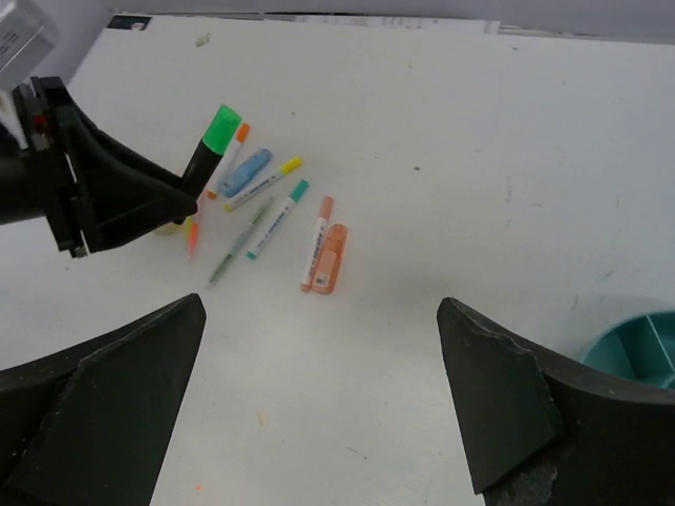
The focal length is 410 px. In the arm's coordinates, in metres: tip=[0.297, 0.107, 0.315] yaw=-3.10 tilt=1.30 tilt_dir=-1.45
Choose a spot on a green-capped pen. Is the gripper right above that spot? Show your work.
Green-capped pen: at (243, 237)
Spot straight below the gripper: (415, 389)
Gap right in the image ~ -0.207 m
Gap up in the image ~ 0.192 m
Image right, in the arm's axes = (cos(yaw), sin(yaw)) = (cos(-3.10), sin(-3.10)) = (-0.999, -0.042)
Image up, in the arm's axes = (-sin(yaw), cos(yaw)) = (0.042, -0.999)
Move = gap right * image right + gap up * image up = -0.207 * (-0.999, -0.042) + 0.192 * (0.042, -0.999) = (0.215, -0.183) m
New position = tip + move = (0.297, 0.107) + (0.215, -0.183) = (0.512, -0.076) m
Distance to move = sqrt(0.215**2 + (-0.183)**2) = 0.282 m
Lined up (within 0.02 m)? 0.282 >= 0.02, so no
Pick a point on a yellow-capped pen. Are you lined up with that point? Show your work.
Yellow-capped pen: at (258, 185)
Spot straight below the gripper: (415, 389)
Gap right in the image ~ -0.189 m
Gap up in the image ~ 0.265 m
Image right, in the arm's axes = (cos(yaw), sin(yaw)) = (cos(-3.10), sin(-3.10)) = (-0.999, -0.042)
Image up, in the arm's axes = (-sin(yaw), cos(yaw)) = (0.042, -0.999)
Move = gap right * image right + gap up * image up = -0.189 * (-0.999, -0.042) + 0.265 * (0.042, -0.999) = (0.200, -0.257) m
New position = tip + move = (0.297, 0.107) + (0.200, -0.257) = (0.497, -0.150) m
Distance to move = sqrt(0.200**2 + (-0.257)**2) = 0.326 m
Lined up (within 0.02 m)? 0.326 >= 0.02, so no
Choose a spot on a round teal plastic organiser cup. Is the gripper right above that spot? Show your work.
Round teal plastic organiser cup: at (636, 352)
Spot straight below the gripper: (415, 389)
Gap right in the image ~ 0.187 m
Gap up in the image ~ 0.019 m
Image right, in the arm's axes = (cos(yaw), sin(yaw)) = (cos(-3.10), sin(-3.10)) = (-0.999, -0.042)
Image up, in the arm's axes = (-sin(yaw), cos(yaw)) = (0.042, -0.999)
Move = gap right * image right + gap up * image up = 0.187 * (-0.999, -0.042) + 0.019 * (0.042, -0.999) = (-0.186, -0.027) m
New position = tip + move = (0.297, 0.107) + (-0.186, -0.027) = (0.111, 0.080) m
Distance to move = sqrt((-0.186)**2 + (-0.027)**2) = 0.188 m
Lined up (within 0.02 m)? 0.188 >= 0.02, so no
